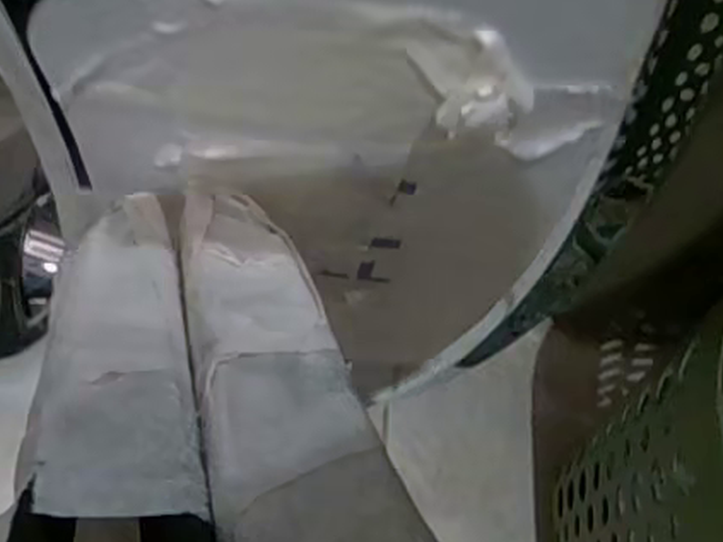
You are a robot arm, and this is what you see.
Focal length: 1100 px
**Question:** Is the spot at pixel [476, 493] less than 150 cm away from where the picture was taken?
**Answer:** yes

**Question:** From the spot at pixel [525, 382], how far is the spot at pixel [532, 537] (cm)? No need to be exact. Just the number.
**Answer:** 10

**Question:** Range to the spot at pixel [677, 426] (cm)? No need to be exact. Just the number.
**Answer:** 47

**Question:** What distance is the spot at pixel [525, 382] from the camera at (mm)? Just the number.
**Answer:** 780

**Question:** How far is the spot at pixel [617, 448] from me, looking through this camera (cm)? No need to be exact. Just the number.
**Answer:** 57

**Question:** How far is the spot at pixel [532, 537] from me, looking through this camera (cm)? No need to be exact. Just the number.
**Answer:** 74

